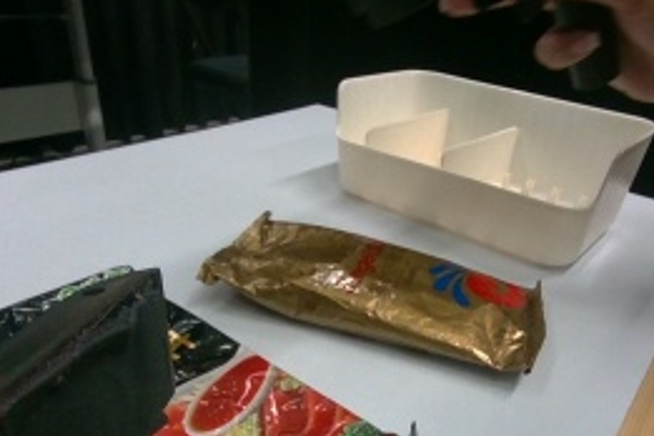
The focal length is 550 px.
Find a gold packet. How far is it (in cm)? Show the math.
Pixel: (379, 291)
Edges: (219, 251), (545, 332)
Size in the image = sqrt((545 - 219)**2 + (332 - 251)**2) = 336 px
Physical size ~ 19.4 cm
Distance from the camera = focal length * physical size / size in the image = 550 * 19.4 / 336 = 31.8 cm
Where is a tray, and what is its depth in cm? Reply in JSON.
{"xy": [507, 211], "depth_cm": 38.5}
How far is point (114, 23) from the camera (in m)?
2.155
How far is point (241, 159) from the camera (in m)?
0.538
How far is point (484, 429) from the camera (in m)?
0.254
